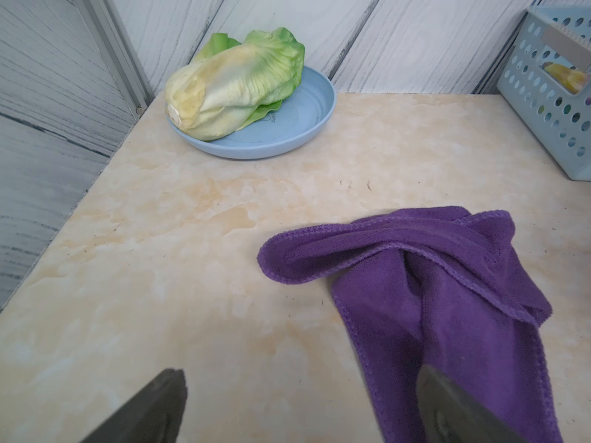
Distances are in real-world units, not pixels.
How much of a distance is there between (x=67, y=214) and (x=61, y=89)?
0.128 meters

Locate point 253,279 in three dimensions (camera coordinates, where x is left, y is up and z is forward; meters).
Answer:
(0.031, -0.041, 0.183)

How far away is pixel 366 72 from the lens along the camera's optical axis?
0.342 meters

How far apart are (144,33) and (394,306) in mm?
382

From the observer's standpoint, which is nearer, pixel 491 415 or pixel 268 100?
pixel 491 415

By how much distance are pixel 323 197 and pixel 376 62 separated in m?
0.217

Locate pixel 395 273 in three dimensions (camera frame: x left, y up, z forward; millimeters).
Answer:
(-66, -33, 165)

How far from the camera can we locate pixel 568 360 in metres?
0.154

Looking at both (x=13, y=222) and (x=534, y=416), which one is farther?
(x=13, y=222)

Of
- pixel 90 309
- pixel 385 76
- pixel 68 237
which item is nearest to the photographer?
pixel 90 309

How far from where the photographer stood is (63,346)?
0.502 ft

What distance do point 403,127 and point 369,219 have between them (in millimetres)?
160

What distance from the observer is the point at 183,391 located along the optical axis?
0.280ft

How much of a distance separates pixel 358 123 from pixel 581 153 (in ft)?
0.714

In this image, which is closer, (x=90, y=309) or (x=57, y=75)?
(x=90, y=309)

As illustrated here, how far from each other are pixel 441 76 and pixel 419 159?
155 millimetres

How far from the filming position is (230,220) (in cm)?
21.4

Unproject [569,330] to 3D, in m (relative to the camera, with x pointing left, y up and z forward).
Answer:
(-0.183, -0.068, 0.166)

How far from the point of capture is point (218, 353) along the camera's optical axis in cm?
15.2

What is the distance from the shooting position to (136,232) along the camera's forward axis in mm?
207

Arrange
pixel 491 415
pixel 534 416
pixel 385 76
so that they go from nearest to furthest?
1. pixel 491 415
2. pixel 534 416
3. pixel 385 76

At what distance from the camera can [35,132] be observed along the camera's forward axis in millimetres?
248

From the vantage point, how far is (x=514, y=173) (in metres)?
0.263
